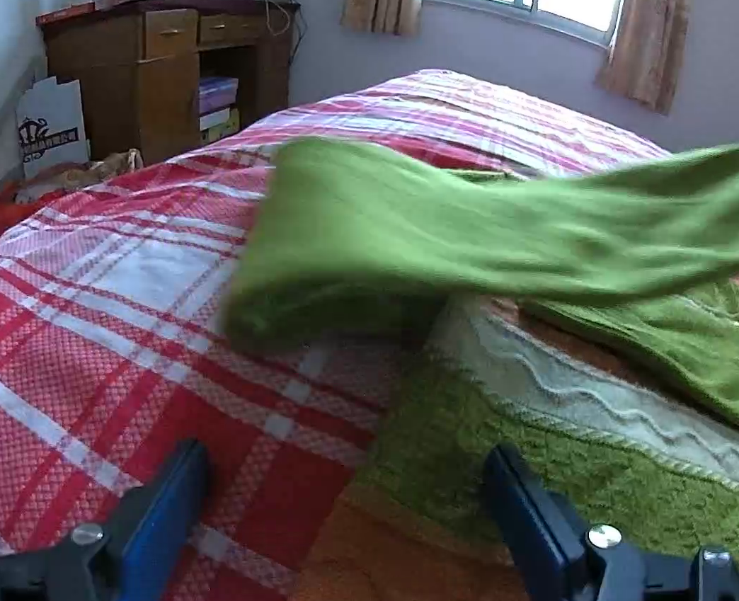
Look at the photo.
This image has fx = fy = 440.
[request] depth check: pixel (521, 9) beyond pixel (449, 393)?
[reply] yes
[request] depth check: pixel (78, 534) beyond pixel (323, 422)?
[reply] no
[request] depth check: pixel (15, 161) beyond pixel (135, 554)?
[reply] yes
[request] Is the separation between pixel (110, 536) and the camera under 2.7 cm?
[reply] no
[request] What is the distance between pixel (110, 536) and pixel (521, 9), measured point to point?
[reply] about 219 cm
[request] What's the as-the-crow-flies distance from pixel (449, 393) to pixel (78, 534)?
[reply] about 11 cm
[request] How far off is pixel (135, 554) from pixel (323, 422)?
[reply] about 7 cm
